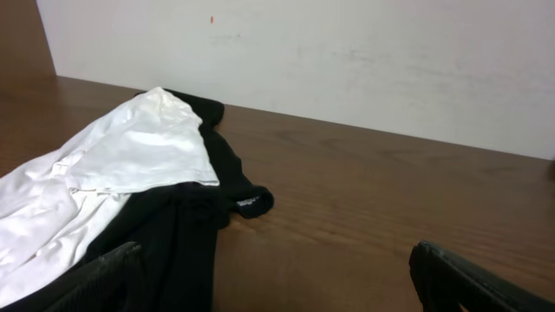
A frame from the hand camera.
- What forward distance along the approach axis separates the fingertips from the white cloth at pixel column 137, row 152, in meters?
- roughly 0.263 meters
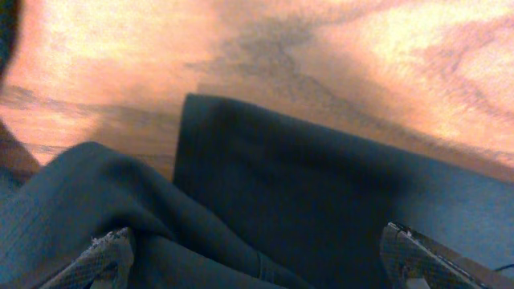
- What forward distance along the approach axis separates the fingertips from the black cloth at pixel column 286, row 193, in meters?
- roughly 0.027 meters
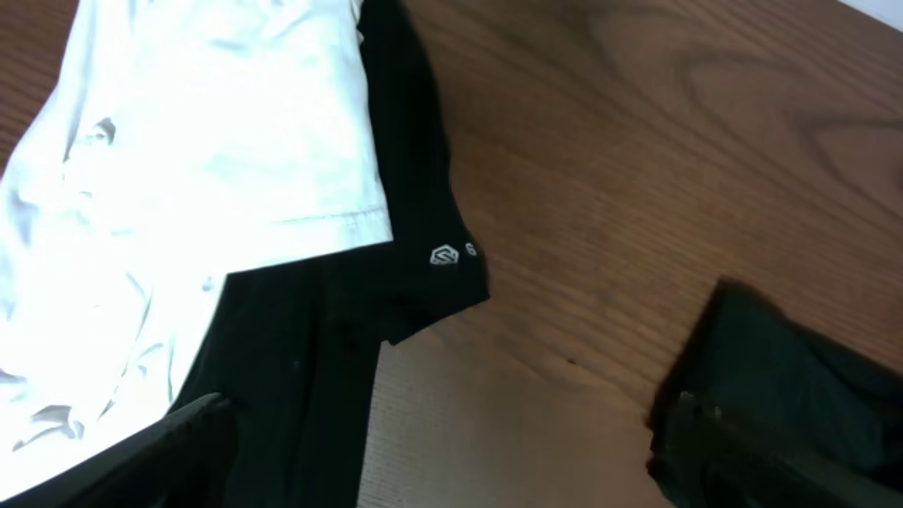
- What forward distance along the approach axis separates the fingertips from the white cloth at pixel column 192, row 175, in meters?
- roughly 0.190 meters
